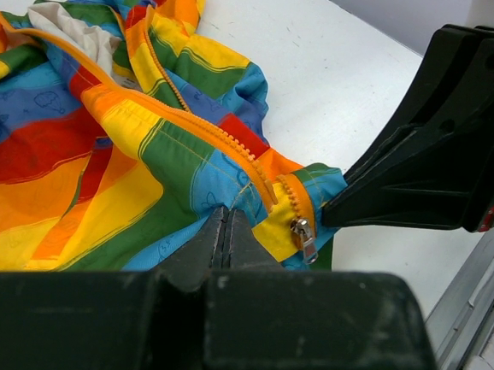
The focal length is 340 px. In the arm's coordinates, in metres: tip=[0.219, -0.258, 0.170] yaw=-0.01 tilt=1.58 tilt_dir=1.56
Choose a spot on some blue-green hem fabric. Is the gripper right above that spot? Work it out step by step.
Blue-green hem fabric: pixel (199, 202)
Going straight down, the gripper lands at: (230, 217)
Offset right in the picture ≈ -0.014 m
Offset up in the picture ≈ 0.008 m
Picture right, in the arm's axes = (cos(yaw), sin(yaw)) = (cos(-0.01), sin(-0.01)) = (1.000, -0.010)
Picture up, in the arm's axes = (-sin(yaw), cos(yaw)) = (0.010, 1.000)
Move = offset right × picture right + offset up × picture up = -0.014 × (1.000, -0.010) + 0.008 × (0.010, 1.000) = (-0.014, 0.008) m
Goal = tip + move = (0.219, -0.258) + (-0.014, 0.008) = (0.205, -0.250) m
Length of the move = √((-0.014)² + 0.008²) = 0.016 m
Lined up (within 0.02 m)? 0.016 < 0.02, so yes
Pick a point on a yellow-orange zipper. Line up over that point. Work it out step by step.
Yellow-orange zipper: pixel (206, 130)
Going straight down, the gripper lands at: (230, 217)
Offset right in the picture ≈ -0.014 m
Offset up in the picture ≈ 0.041 m
Picture right, in the arm's axes = (cos(yaw), sin(yaw)) = (cos(-0.01), sin(-0.01)) = (1.000, -0.010)
Picture up, in the arm's axes = (-sin(yaw), cos(yaw)) = (0.010, 1.000)
Move = offset right × picture right + offset up × picture up = -0.014 × (1.000, -0.010) + 0.041 × (0.010, 1.000) = (-0.014, 0.041) m
Goal = tip + move = (0.219, -0.258) + (-0.014, 0.041) = (0.205, -0.217) m
Length of the move = √((-0.014)² + 0.041²) = 0.043 m
Already lined up (within 0.02 m)? 0.043 ≥ 0.02, so no
